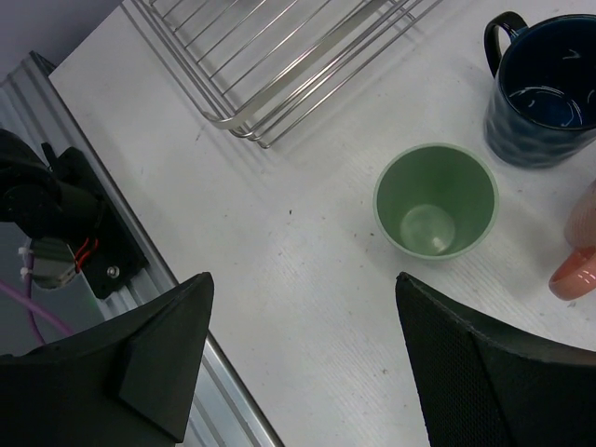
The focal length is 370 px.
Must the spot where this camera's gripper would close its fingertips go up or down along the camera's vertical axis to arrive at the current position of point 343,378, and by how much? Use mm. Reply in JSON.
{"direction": "down", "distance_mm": 116}

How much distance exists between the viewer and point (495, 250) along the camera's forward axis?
1.036 ft

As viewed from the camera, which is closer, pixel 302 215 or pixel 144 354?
pixel 144 354

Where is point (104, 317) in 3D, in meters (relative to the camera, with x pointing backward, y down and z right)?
(-0.406, 0.098, -0.224)

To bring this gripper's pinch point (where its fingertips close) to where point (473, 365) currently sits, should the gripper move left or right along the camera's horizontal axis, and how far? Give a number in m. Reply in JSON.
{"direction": "right", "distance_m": 0.038}

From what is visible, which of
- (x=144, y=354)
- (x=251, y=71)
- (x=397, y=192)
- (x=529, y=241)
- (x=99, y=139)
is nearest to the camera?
(x=144, y=354)

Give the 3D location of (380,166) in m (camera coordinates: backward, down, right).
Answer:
(-0.360, -0.062, 0.074)

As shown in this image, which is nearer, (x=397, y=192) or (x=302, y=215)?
(x=397, y=192)

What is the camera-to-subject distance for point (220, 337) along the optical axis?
1.206ft

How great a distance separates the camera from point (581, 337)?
0.936ft

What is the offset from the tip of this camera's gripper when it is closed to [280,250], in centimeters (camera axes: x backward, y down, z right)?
(-22.0, 0.4, -2.3)

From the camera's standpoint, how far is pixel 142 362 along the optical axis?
0.086 m

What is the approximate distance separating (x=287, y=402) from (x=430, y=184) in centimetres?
23.3

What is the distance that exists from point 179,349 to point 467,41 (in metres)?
0.392

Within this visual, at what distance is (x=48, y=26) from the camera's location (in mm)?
520

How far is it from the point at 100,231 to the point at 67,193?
0.057m

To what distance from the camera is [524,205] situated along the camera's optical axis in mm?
316

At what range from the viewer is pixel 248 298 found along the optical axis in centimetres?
36.9

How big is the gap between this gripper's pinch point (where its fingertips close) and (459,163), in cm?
16.1

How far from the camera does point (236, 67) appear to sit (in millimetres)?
432

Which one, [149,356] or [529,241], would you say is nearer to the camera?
[149,356]

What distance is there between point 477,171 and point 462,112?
0.441 feet

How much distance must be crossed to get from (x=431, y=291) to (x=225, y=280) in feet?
0.954

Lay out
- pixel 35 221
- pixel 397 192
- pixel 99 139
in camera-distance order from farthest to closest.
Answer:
pixel 99 139, pixel 35 221, pixel 397 192

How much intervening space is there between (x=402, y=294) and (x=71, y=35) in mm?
647

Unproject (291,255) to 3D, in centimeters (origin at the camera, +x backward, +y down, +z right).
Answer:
(-36.6, 2.6, -1.3)

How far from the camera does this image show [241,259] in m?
0.380
